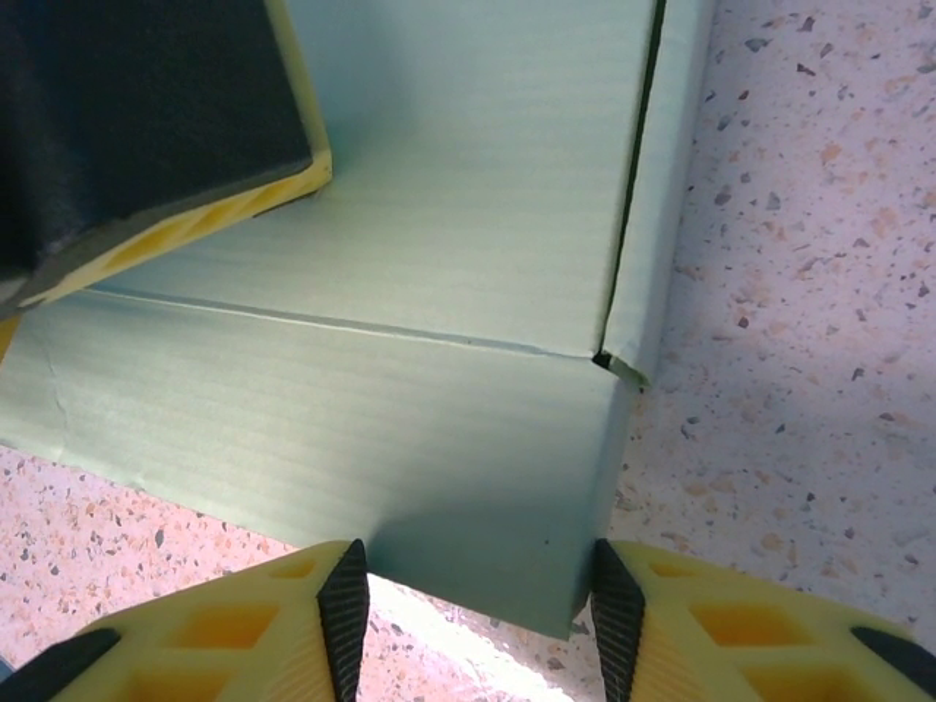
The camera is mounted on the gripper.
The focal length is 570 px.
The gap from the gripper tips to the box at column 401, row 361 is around 37 mm.
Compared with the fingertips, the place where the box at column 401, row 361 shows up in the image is higher.
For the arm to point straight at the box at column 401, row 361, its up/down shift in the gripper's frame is 27 mm up.
